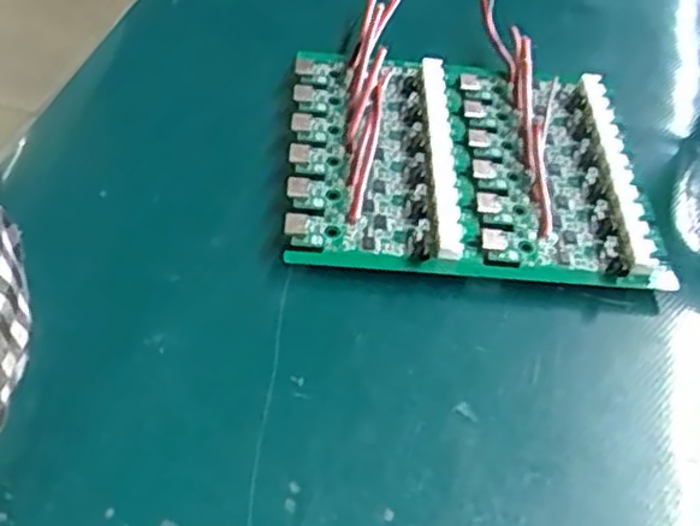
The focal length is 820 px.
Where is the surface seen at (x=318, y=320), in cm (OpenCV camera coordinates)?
(-1.0, 1.8, 25.1)

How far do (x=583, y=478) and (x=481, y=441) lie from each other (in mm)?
29

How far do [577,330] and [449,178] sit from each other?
0.065 metres

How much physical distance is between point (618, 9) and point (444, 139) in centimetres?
14.2

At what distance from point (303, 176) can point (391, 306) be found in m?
0.055

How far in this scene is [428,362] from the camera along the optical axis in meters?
0.245

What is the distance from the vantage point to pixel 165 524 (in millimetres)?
207

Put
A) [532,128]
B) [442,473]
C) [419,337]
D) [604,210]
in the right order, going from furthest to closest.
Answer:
[532,128] > [604,210] > [419,337] > [442,473]

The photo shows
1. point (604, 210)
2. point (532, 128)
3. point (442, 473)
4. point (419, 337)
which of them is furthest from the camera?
point (532, 128)

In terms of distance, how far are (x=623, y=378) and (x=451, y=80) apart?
132 millimetres

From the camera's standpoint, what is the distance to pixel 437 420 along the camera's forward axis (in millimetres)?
233

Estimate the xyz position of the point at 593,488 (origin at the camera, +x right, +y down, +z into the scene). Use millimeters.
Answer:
(66, 61, 226)

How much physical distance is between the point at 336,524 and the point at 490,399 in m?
0.059

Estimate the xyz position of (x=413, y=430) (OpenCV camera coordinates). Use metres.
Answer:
(0.018, 0.047, 0.230)

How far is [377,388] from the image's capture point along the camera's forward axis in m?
0.238

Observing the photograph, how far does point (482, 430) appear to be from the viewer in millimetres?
233

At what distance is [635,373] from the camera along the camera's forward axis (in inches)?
9.79

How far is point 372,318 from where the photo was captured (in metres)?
0.253

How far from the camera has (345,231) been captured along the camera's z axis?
263mm

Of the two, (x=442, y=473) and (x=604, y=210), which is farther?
(x=604, y=210)

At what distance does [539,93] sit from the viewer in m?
0.320

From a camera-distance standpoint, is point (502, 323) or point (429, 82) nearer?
point (502, 323)
